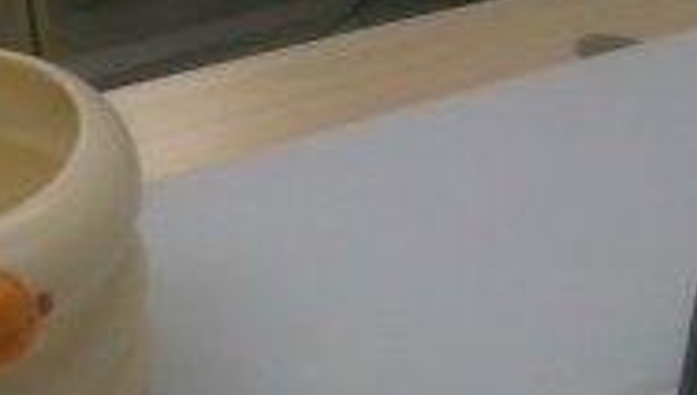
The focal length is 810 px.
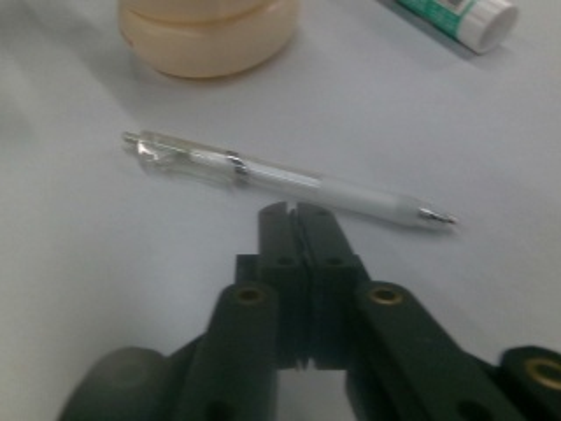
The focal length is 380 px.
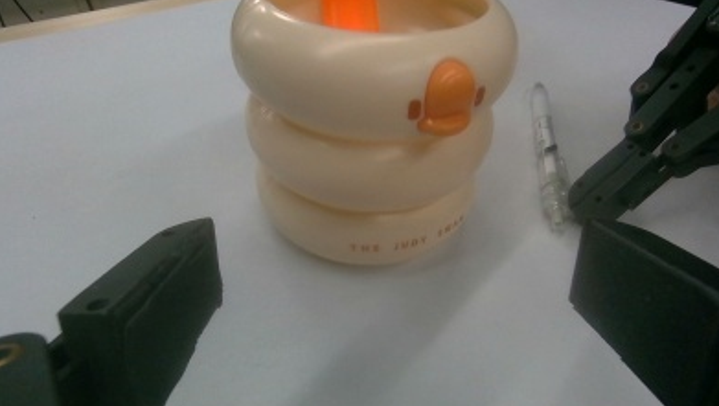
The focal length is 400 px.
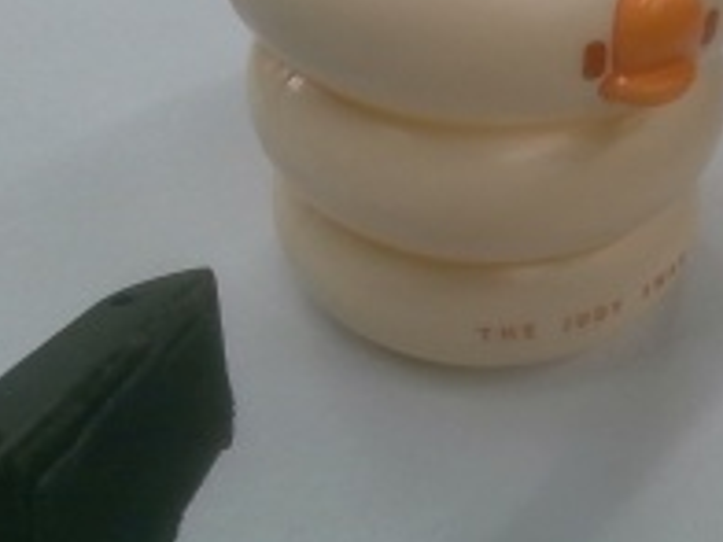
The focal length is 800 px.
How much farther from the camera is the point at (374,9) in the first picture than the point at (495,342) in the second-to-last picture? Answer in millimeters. 1727 mm
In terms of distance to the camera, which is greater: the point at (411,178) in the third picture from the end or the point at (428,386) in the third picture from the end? the point at (411,178) in the third picture from the end
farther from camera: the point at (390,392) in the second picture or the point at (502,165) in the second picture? the point at (502,165) in the second picture
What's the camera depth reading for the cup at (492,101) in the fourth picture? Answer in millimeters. 120 mm
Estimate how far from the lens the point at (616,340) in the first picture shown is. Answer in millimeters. 298 mm
